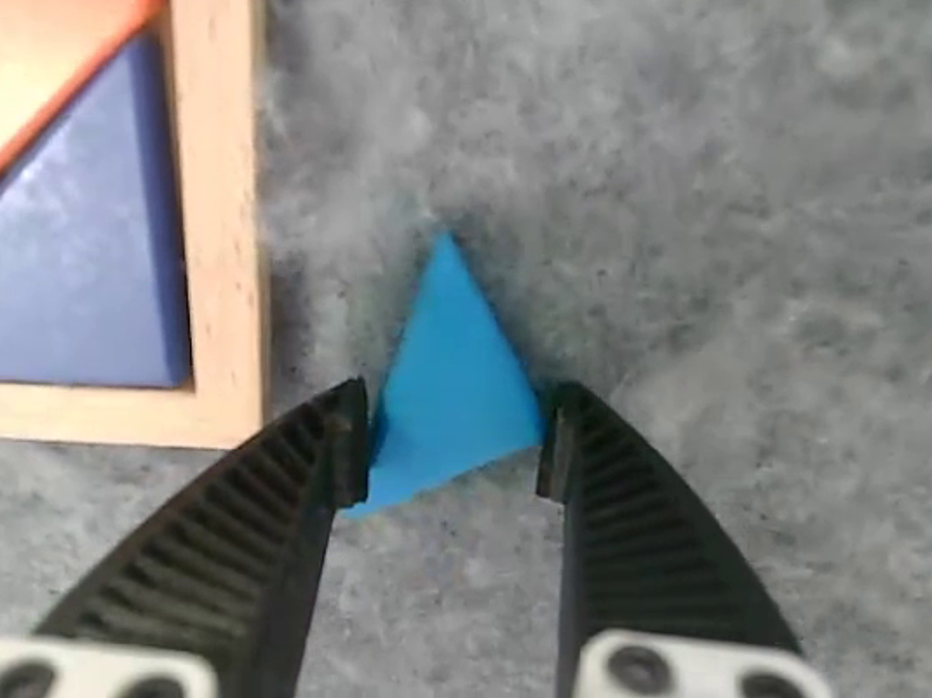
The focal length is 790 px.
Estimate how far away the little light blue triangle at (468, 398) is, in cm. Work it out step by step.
Actual span ≈ 2.5 cm
Endpoints: (389, 373), (542, 421)
Span in the image = √((542 - 389)² + (421 - 373)²) = 160 px
Depth = focal length × actual span / span in the image = 790 × 2.5 / 160 = 12.3 cm
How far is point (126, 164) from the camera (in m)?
0.110
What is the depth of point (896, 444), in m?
0.132
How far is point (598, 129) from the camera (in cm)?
11.0
